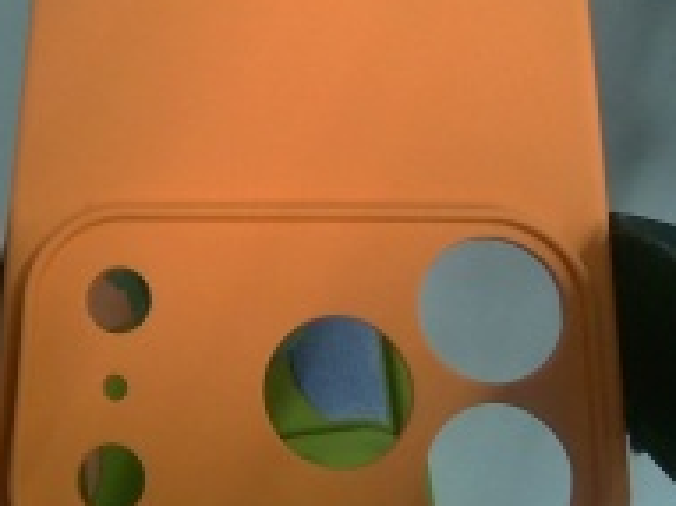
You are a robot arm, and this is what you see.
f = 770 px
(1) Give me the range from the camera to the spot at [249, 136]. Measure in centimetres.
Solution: About 8.9 cm
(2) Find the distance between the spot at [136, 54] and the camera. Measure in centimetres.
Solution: About 8.9 cm
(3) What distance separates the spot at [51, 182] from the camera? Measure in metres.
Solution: About 0.087 m
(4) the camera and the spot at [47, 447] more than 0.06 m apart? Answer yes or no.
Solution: Yes
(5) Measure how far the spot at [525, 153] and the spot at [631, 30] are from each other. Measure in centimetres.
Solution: About 14.1 cm
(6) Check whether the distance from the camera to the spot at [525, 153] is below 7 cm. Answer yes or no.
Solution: No
